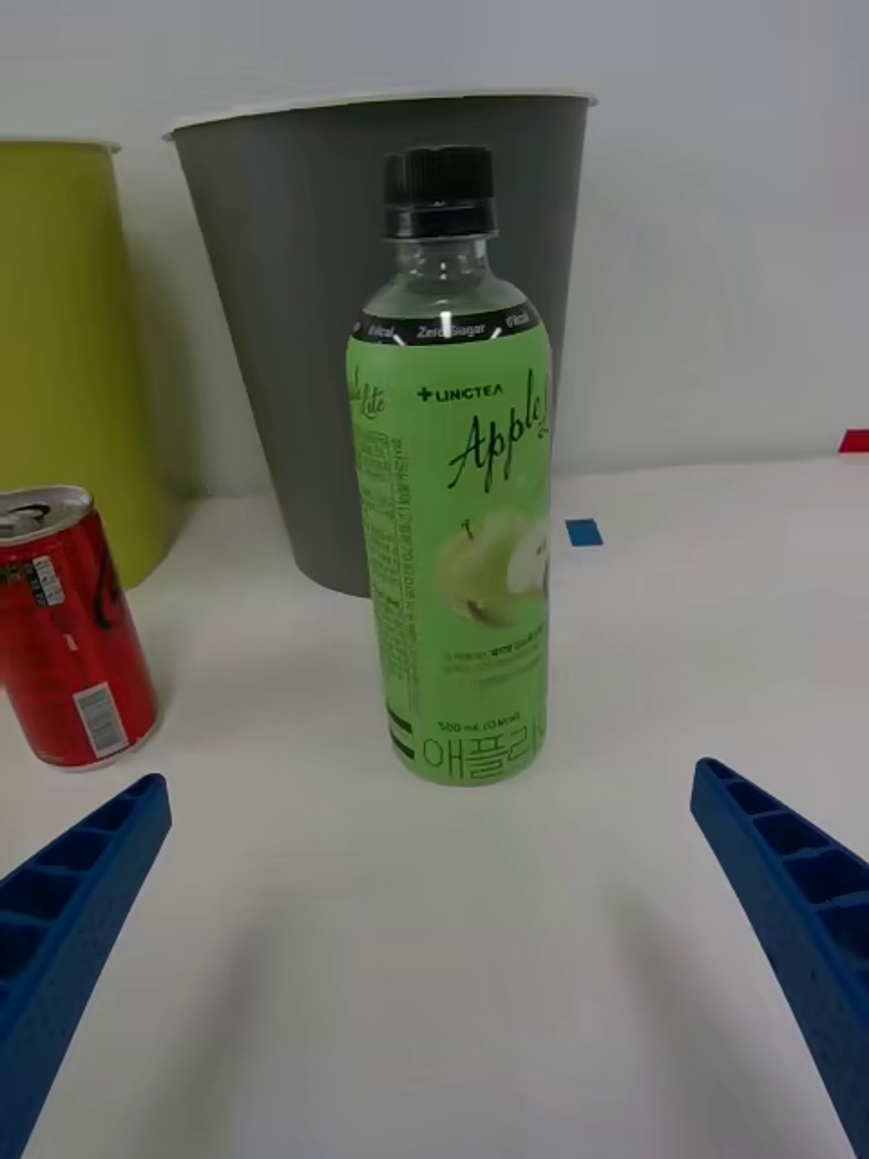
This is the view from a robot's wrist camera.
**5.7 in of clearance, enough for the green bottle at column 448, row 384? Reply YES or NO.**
YES

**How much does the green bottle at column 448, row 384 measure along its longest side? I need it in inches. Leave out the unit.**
8.1

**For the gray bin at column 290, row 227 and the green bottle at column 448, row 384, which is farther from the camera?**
gray bin

